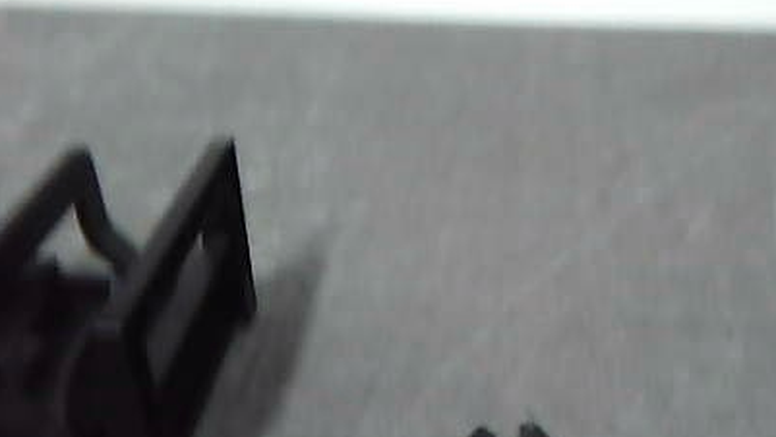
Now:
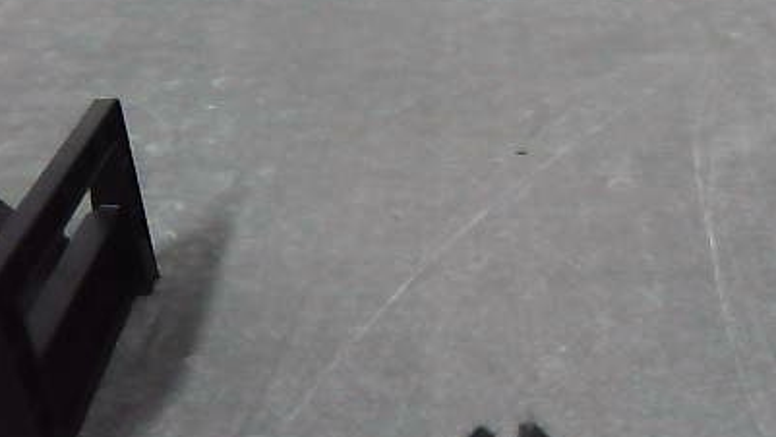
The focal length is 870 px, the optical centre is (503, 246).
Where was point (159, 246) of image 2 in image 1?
[259, 280]
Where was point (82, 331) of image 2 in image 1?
[191, 363]
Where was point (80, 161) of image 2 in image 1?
[200, 199]
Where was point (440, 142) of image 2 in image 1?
[523, 183]
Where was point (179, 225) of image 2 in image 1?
[276, 259]
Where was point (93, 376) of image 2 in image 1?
[198, 404]
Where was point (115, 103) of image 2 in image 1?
[230, 141]
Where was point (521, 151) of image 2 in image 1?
[602, 195]
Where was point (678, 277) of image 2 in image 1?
[758, 333]
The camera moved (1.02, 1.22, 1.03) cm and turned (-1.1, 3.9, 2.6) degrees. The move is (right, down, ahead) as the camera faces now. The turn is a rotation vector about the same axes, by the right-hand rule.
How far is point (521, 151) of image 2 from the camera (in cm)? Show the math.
Match in image 1: (602, 195)
Lens distortion: small
Without the rotation = (602, 195) rotated by (1.1, -3.9, -2.6) degrees = (540, 175)
Parallax in y = 175 − 151 = 24 px
Pixels from centre = 175 − 246 = -71 px
Depth = (focal length × move down − pixels from centre × move ahead) ÷ parallax = (870 × 1.22 − (-71) × 1.03) ÷ 24 = (1061.4 − (-73.13)) ÷ 24 = 1134.53 ÷ 24 = 47.3 cm
